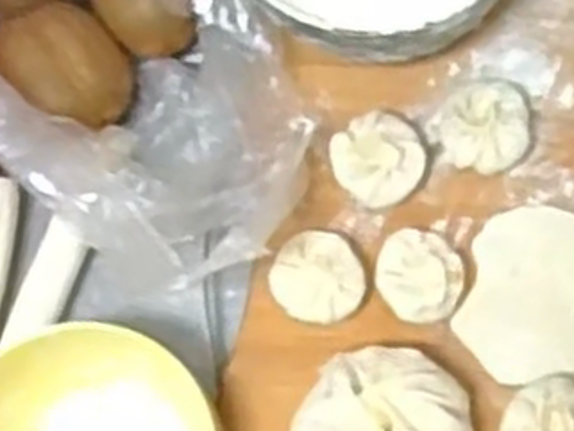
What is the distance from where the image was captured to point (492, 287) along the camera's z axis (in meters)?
0.553

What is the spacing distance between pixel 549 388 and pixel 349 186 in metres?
0.123

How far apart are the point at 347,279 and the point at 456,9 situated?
0.399 ft

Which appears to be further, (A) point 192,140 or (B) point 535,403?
(A) point 192,140

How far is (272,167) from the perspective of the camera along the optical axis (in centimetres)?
53.8

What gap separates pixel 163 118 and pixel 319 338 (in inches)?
4.92

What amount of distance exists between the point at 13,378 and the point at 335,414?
0.440ft

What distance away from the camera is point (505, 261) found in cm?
55.6

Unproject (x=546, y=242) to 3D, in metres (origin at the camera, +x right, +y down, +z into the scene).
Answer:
(0.115, 0.012, 0.553)

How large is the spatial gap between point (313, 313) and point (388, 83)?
0.122 meters

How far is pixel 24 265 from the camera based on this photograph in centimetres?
59.0

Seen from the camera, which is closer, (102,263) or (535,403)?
(535,403)

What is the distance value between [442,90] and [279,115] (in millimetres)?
77

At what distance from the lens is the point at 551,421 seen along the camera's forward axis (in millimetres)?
502

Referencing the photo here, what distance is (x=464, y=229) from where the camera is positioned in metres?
0.557

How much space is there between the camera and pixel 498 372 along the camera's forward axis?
536mm

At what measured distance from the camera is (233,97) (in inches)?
22.24

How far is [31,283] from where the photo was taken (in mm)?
582

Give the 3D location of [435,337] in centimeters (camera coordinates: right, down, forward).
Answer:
(6.4, 5.3, 54.3)

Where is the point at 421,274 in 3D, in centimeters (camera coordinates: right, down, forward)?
(5.7, 2.5, 53.0)
